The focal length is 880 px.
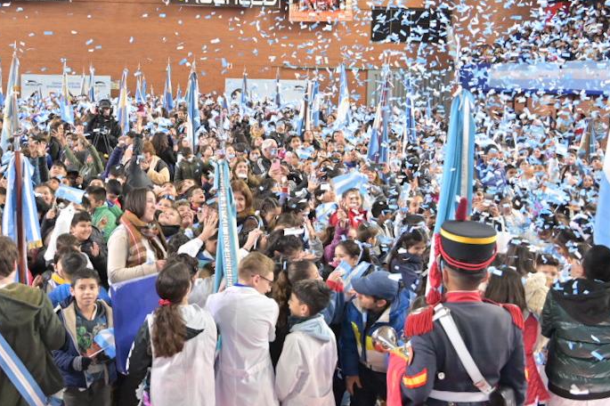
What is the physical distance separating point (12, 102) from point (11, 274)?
10.7 ft

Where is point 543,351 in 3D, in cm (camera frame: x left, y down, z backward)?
(-122, 76, -476)

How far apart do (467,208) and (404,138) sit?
334 inches

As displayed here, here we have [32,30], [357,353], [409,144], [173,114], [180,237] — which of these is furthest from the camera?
[32,30]

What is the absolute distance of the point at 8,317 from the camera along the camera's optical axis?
407cm

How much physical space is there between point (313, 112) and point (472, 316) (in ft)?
49.9

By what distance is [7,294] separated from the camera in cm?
409

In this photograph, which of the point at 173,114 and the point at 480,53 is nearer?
the point at 173,114

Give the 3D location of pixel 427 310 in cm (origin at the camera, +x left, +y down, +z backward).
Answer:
(-43, 38, -323)

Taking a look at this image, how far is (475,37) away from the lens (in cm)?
2625

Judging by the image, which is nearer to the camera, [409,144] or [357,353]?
[357,353]

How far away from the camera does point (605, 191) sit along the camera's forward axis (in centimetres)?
456

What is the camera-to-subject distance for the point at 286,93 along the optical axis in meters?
25.1

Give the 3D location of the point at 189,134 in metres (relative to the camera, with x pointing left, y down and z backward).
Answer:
(1.54, -0.91, -11.61)

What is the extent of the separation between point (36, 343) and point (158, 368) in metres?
0.61

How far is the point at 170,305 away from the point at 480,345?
1462mm

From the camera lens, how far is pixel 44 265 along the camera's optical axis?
5812mm

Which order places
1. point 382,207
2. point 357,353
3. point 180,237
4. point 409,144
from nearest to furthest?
point 357,353 < point 180,237 < point 382,207 < point 409,144

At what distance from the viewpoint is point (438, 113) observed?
26.4 m

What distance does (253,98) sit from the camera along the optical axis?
82.4 feet

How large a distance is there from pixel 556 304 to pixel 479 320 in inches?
59.1

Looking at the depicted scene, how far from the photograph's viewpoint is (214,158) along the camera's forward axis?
36.7ft

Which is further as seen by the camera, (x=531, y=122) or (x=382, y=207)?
(x=531, y=122)
